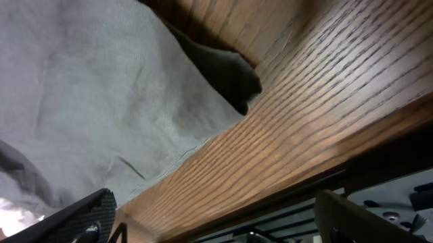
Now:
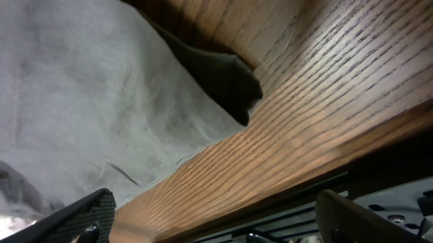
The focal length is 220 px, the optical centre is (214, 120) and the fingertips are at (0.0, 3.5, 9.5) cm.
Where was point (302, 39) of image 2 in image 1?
[299, 39]
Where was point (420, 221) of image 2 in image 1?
[413, 217]
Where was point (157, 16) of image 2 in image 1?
[170, 16]
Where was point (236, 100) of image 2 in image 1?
[237, 93]
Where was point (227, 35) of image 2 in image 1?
[231, 35]
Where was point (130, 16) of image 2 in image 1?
[145, 15]
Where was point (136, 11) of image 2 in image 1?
[151, 11]
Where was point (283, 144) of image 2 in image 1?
[282, 140]
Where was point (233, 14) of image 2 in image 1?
[237, 15]
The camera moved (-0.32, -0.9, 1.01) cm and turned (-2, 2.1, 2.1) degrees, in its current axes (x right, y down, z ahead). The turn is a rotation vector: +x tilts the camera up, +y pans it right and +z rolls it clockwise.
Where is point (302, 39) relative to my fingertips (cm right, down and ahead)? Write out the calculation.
Match in image 1: (299, 39)
Lens distortion: small
Without the rotation = (299, 39) rotated by (2, -2.1, -2.1) degrees = (288, 28)
Disparity in x = 288 − 302 = -14 px
Pixels from centre = 288 − 214 = 74 px
Depth = (focal length × move right − pixels from centre × move ahead) / disparity = (220 × (-0.32) − 74 × 1.01) / (-14) = (-70.4 − 74.74) / (-14) = -145.14 / (-14) = 10.4 cm
Right of the camera = (x − centre x) × depth / focal length = (302 − 214) × 10.4 / 220 = 4.2 cm
Down from the camera = (y − centre y) × depth / focal length = (39 − 120) × 10.4 / 220 = -3.8 cm
Offset = (right, down, depth) − fingertips = (4.2, -3.8, 10.4) − (0.0, 3.5, 9.5) = (4.2, -7.3, 0.9) cm
Is that point where the fingertips would close? no
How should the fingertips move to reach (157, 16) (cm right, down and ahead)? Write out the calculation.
Match in image 1: (170, 16)
Lens distortion: small
Without the rotation = (170, 16) rotated by (2, -2.1, -2.1) degrees = (157, 7)
Disparity in y = 7 − 16 = -9 px, too small to triangulate
Depth by eye ≈ 10.7 cm
Right of the camera = (x − centre x) × depth / focal length = (157 − 214) × 10.7 / 220 = -2.8 cm
Down from the camera = (y − centre y) × depth / focal length = (16 − 120) × 10.7 / 220 = -5.1 cm
Offset = (right, down, depth) − fingertips = (-2.8, -5.1, 10.7) − (0.0, 3.5, 9.5) = (-2.8, -8.6, 1.2) cm
Is that point where the fingertips would close? no
